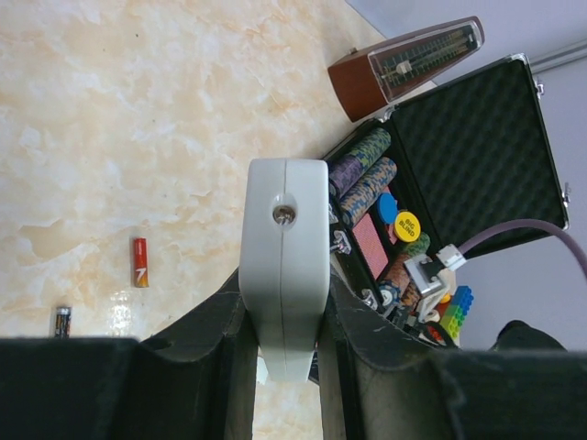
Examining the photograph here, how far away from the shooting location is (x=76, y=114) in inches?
12.79

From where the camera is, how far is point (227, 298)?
11.3 cm

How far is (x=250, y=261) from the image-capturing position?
3.66 inches

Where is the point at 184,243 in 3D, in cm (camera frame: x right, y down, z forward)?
(-10.6, 2.3, 38.4)

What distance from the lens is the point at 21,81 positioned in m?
0.298

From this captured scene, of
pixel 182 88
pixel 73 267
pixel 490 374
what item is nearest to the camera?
pixel 490 374

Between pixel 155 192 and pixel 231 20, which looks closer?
pixel 155 192

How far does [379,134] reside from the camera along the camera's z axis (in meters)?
0.608

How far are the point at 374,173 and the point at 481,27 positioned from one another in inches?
9.04

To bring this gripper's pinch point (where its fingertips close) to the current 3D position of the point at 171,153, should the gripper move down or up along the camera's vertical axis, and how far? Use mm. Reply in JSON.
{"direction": "up", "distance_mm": 85}

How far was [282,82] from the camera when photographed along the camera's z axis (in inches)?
20.58

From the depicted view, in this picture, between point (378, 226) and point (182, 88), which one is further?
point (378, 226)

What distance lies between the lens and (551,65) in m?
0.845

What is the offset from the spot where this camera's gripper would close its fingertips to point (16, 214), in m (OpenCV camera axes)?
(-0.201, -0.024, 0.135)

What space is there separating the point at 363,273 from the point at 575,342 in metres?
0.509

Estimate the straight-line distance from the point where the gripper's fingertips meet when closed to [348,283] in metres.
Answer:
0.436

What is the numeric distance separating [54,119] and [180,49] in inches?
6.18

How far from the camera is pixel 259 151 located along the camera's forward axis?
47.3 centimetres

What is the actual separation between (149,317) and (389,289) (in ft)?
1.153

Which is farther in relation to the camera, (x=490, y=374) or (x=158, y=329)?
(x=158, y=329)

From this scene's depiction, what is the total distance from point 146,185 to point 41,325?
143 mm

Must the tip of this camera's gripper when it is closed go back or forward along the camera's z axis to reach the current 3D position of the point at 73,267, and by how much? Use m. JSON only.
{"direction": "forward", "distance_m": 0.160}

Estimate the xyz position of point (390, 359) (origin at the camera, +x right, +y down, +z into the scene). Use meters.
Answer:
(0.018, 0.026, 0.074)

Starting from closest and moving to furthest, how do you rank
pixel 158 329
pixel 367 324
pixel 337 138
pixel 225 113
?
pixel 367 324 < pixel 158 329 < pixel 225 113 < pixel 337 138

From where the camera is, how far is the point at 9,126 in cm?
28.8

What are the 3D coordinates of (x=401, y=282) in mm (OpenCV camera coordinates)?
(160, 93, 590)

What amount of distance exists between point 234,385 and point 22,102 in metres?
0.314
